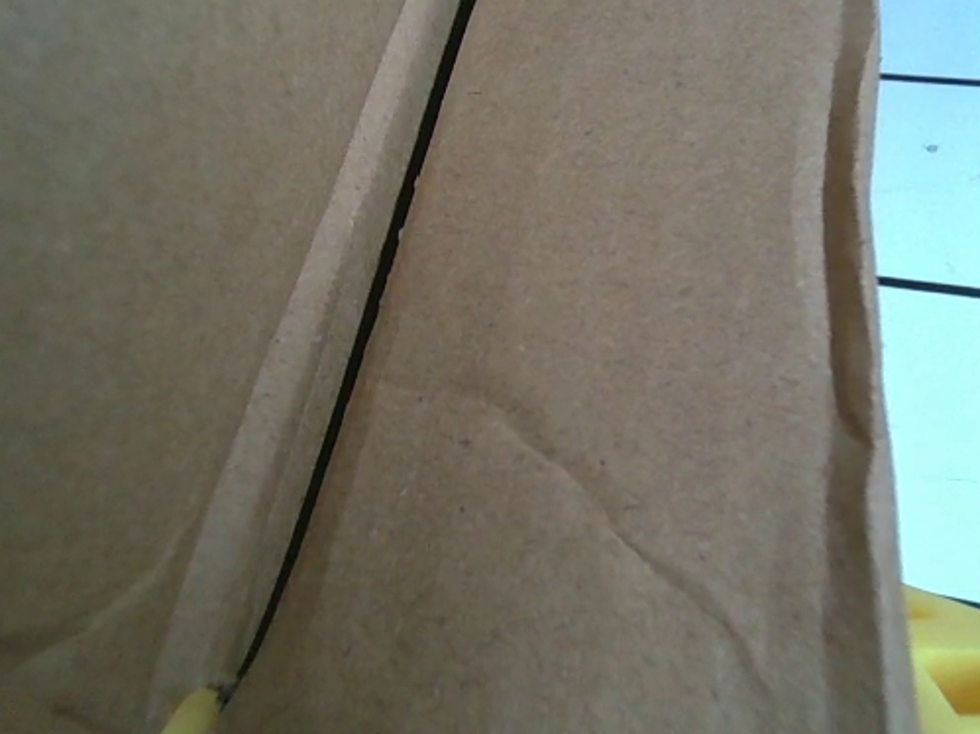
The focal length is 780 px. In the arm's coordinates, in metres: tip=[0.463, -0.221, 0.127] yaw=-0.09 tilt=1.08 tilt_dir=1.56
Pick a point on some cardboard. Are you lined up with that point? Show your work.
Cardboard: pixel (596, 568)
Going straight down, the gripper lands at: (575, 611)
Gap right in the image ≈ 0.007 m
Gap up in the image ≈ -0.006 m (measured in the arm's xy plane; from this camera angle, the point appears above the landing spot)
Image right, in the arm's axes = (cos(yaw), sin(yaw)) = (cos(-0.09), sin(-0.09)) = (0.996, -0.090)
Image up, in the arm's axes = (-sin(yaw), cos(yaw)) = (0.090, 0.996)
Move = gap right × image right + gap up × image up = 0.007 × (0.996, -0.090) + (-0.006) × (0.090, 0.996) = (0.006, -0.007) m
Target = tip + move = (0.463, -0.221) + (0.006, -0.007) = (0.469, -0.228) m
Distance to move = √(0.006² + (-0.007)²) = 0.009 m
Lined up (within 0.02 m)? 0.009 < 0.02, so yes
